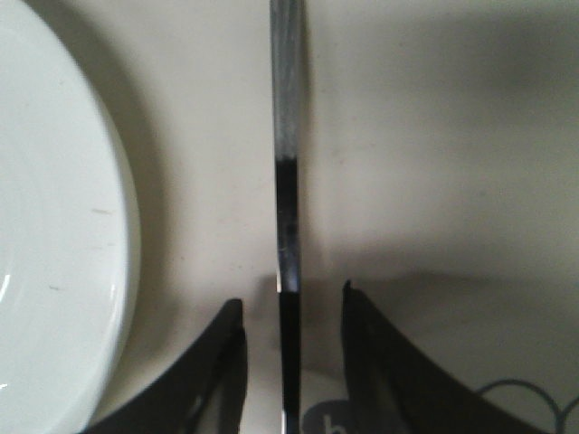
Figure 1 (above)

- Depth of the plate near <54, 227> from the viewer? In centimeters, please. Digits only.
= 14.7
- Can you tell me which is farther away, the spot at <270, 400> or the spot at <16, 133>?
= spot at <16, 133>
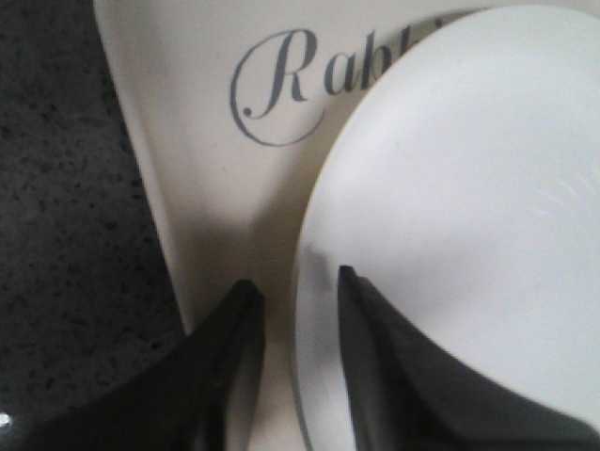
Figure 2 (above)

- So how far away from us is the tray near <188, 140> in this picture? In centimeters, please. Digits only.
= 12.3
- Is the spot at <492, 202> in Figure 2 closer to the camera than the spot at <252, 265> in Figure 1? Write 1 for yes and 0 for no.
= 0
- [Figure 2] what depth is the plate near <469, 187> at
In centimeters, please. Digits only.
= 15.7
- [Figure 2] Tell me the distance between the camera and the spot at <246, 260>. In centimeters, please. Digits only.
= 13.0
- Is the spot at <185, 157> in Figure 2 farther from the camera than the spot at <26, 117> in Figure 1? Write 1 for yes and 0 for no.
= 0
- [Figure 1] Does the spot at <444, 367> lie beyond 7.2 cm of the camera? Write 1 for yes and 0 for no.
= 1
